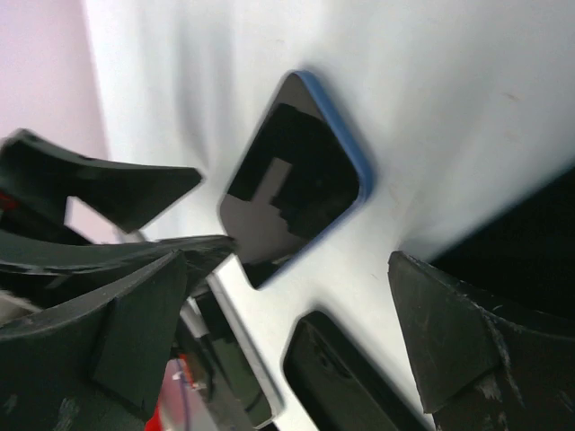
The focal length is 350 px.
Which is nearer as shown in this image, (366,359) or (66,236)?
(366,359)

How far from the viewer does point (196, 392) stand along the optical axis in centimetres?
48.5

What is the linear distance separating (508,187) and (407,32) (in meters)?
0.06

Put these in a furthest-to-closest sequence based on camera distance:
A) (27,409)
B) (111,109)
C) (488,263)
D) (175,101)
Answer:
(111,109)
(175,101)
(488,263)
(27,409)

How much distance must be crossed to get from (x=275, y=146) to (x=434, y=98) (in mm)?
89

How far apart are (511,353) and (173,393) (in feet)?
2.18

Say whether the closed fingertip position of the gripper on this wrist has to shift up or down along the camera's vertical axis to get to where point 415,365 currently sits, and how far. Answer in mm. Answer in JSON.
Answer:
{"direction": "down", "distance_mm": 35}

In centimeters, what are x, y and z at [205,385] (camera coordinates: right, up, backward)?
(-10.6, -20.7, -42.9)

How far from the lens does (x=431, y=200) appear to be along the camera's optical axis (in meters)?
0.13

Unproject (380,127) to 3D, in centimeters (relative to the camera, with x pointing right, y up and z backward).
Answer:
(3.6, 3.7, -14.1)

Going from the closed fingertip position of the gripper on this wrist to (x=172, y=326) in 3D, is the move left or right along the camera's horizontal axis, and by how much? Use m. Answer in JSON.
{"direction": "left", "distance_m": 0.044}

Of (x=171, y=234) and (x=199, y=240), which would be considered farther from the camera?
(x=171, y=234)

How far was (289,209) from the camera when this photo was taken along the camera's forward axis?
0.19 meters

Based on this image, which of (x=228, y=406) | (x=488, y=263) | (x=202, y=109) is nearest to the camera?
(x=488, y=263)

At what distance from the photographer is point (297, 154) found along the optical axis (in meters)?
0.17

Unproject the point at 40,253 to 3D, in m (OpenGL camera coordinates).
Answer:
(-0.115, -0.016, -0.159)

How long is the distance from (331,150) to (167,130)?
8.83 inches

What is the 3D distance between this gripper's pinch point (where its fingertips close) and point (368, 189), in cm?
4.5

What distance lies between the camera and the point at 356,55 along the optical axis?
14.2 centimetres

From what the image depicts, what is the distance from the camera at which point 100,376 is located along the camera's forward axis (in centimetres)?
8.3

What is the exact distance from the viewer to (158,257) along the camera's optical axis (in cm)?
18.6

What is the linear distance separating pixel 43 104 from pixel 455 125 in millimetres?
593

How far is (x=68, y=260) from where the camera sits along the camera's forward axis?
16.3 cm

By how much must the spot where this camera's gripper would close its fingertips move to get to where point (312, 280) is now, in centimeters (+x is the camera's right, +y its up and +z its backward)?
(1.3, -2.0, -5.7)

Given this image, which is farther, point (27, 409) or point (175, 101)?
point (175, 101)

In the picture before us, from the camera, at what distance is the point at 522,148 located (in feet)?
0.34
